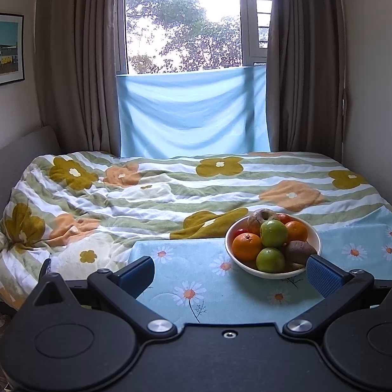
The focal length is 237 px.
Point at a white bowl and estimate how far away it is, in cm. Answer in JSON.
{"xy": [315, 236], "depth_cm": 48.3}
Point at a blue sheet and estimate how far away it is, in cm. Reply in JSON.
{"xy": [192, 118], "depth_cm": 163.9}
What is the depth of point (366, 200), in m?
0.93
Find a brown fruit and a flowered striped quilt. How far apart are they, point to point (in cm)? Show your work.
Brown fruit: pixel (300, 250), depth ≈ 41.1 cm
Flowered striped quilt: pixel (176, 193), depth ≈ 111.0 cm
Difference in the image plane ≈ 40.3 cm
Depth difference = 111.0 − 41.1 = 69.9 cm
Straight-line distance = √(difference in the image plane² + depth difference²) = √(40.3² + 69.9²) = 80.7 cm
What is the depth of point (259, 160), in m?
1.36
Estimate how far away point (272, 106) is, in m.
1.51
